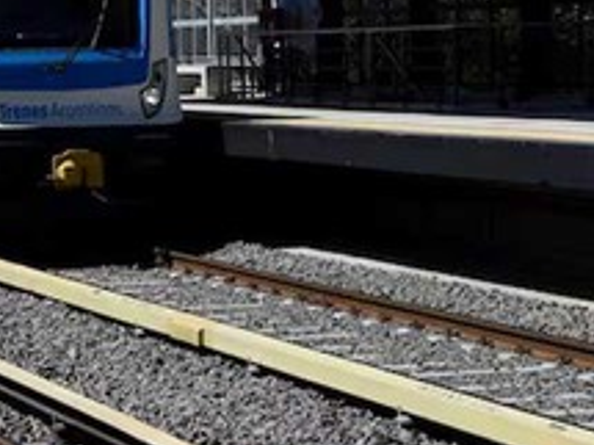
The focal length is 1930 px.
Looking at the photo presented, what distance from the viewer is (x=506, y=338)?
10914mm

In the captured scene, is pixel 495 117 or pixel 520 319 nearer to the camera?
pixel 520 319

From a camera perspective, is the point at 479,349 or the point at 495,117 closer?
the point at 479,349

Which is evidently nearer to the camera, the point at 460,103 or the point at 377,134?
the point at 377,134

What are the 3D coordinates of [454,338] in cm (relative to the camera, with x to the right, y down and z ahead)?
(89, 66, 1126)

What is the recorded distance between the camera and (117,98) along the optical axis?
1556cm

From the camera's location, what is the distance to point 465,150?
13.3m

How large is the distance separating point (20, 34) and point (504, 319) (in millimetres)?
5069

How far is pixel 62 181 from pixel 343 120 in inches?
108

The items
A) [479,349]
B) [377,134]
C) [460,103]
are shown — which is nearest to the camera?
[479,349]

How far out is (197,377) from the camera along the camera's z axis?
390 inches

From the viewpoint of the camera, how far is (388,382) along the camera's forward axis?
880 cm

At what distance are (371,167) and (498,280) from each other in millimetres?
1232

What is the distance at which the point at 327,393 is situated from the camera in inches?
369

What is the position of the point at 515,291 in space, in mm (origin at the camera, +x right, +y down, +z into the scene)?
(1477, 467, 13482)

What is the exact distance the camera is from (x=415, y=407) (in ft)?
28.1

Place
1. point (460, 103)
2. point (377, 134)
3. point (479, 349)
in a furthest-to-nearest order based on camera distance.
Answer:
point (460, 103) → point (377, 134) → point (479, 349)

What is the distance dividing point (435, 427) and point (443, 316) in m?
3.07

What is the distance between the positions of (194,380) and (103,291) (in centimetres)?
277

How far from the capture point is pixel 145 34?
621 inches

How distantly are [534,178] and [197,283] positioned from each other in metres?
2.82

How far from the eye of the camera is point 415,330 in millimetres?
11608

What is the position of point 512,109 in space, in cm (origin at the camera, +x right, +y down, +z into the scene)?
(202, -107, 1851)
